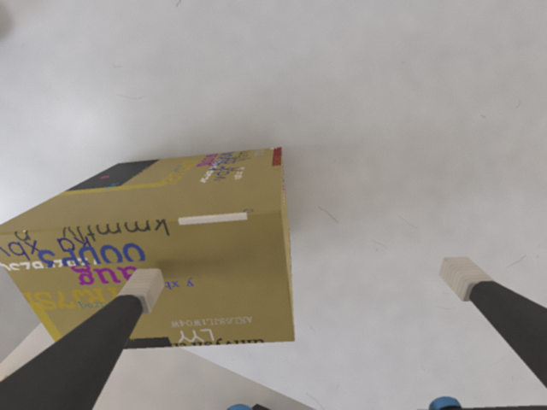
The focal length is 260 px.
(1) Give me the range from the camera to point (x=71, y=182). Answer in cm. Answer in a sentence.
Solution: Relative to the camera, point (x=71, y=182) sits at a depth of 20.0 cm.
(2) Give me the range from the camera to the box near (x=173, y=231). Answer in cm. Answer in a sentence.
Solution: Relative to the camera, the box near (x=173, y=231) sits at a depth of 10.1 cm.
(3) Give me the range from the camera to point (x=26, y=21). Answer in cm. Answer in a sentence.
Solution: Relative to the camera, point (x=26, y=21) sits at a depth of 15.6 cm.
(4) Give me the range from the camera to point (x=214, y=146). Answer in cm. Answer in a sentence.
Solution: Relative to the camera, point (x=214, y=146) sits at a depth of 18.5 cm.
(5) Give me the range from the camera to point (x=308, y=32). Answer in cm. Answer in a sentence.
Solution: Relative to the camera, point (x=308, y=32) sits at a depth of 15.4 cm.
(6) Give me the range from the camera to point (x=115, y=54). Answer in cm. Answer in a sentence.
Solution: Relative to the camera, point (x=115, y=54) sits at a depth of 16.2 cm.
